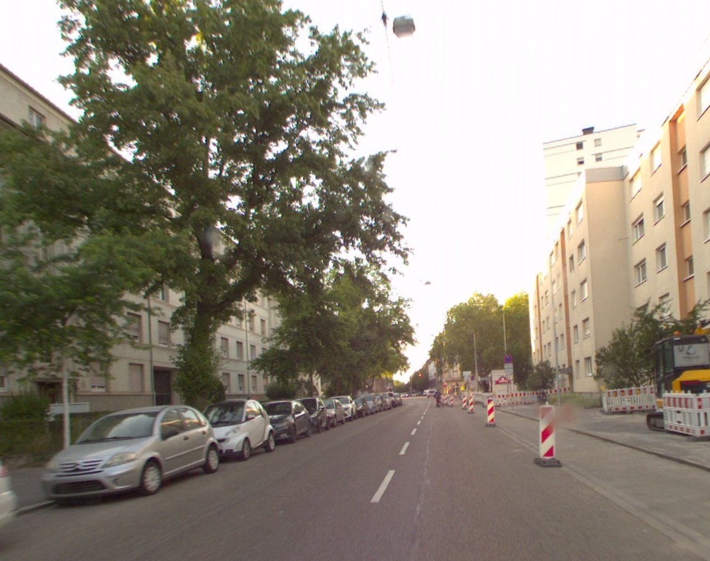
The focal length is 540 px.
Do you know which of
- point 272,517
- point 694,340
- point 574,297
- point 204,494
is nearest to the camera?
point 272,517

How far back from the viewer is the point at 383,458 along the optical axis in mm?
12017

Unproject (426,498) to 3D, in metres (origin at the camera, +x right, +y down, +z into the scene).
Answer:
(1.04, 3.10, 7.38)

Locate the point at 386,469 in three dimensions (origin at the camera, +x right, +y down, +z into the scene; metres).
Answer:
(0.63, 3.67, 10.26)

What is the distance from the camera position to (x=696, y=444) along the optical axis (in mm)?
10358

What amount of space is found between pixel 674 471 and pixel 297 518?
630cm

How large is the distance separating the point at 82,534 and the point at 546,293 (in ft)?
186

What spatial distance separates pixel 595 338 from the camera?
3449cm

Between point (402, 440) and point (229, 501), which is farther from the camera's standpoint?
point (402, 440)

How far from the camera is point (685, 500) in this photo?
609cm

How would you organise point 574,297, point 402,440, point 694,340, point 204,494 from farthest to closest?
point 574,297 → point 402,440 → point 694,340 → point 204,494

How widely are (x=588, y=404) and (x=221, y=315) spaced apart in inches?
800

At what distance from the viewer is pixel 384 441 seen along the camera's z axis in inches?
656

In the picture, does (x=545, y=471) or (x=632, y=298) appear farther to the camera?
(x=632, y=298)

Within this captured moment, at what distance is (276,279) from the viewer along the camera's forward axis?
86.9 feet

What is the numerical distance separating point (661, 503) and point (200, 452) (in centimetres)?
866

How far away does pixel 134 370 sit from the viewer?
34171mm

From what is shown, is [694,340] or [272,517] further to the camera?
[694,340]

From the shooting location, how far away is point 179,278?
65.3 feet

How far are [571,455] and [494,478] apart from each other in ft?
10.9

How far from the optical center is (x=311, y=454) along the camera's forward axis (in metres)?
13.5

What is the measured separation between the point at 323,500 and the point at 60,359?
11991 mm

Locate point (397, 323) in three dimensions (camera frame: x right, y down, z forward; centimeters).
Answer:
(542, 514, 6518)
